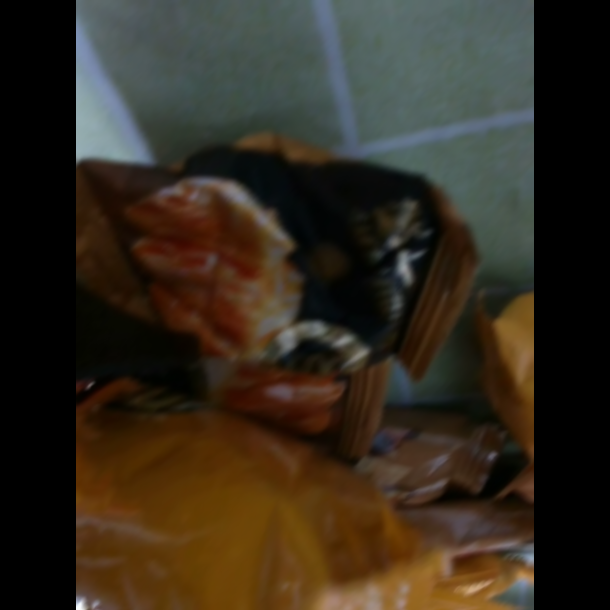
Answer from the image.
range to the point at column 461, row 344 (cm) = 17.9
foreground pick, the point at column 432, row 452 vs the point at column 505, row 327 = point at column 505, row 327
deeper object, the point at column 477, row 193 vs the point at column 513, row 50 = point at column 477, row 193
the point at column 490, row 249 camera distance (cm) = 14.8
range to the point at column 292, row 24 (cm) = 10.5
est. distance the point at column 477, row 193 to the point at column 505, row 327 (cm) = 3.7
